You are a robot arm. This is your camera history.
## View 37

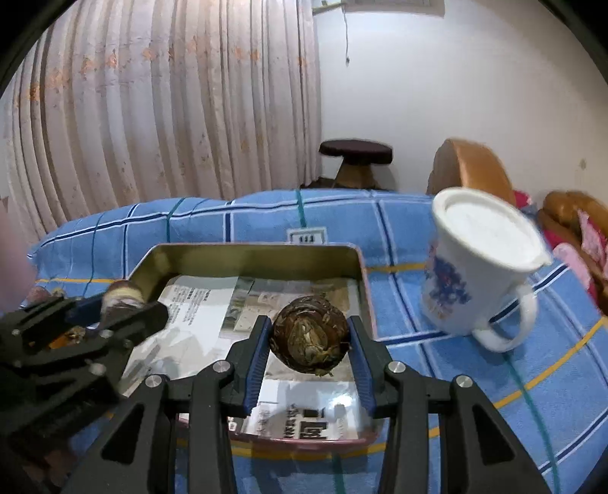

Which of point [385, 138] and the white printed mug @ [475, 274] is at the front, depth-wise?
The white printed mug @ [475, 274].
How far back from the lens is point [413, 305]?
0.196 m.
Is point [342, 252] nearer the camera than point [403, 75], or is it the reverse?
Point [342, 252].
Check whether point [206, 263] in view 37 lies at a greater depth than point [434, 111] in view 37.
No.
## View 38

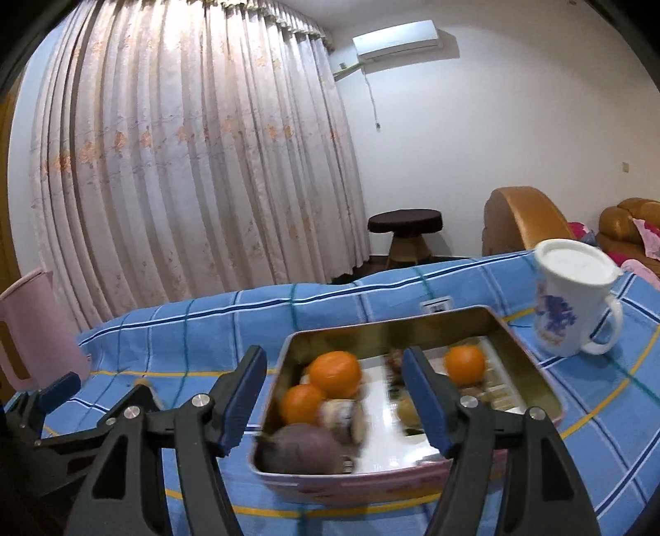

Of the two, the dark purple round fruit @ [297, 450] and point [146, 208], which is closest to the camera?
The dark purple round fruit @ [297, 450].
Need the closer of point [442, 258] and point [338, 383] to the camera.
Point [338, 383].
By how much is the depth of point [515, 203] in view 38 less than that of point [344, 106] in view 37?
0.987 m.
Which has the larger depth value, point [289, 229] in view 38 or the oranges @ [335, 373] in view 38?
Point [289, 229] in view 38.
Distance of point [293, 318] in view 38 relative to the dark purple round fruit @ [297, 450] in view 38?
0.168 m.
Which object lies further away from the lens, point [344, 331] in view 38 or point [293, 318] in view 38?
Point [293, 318] in view 38.
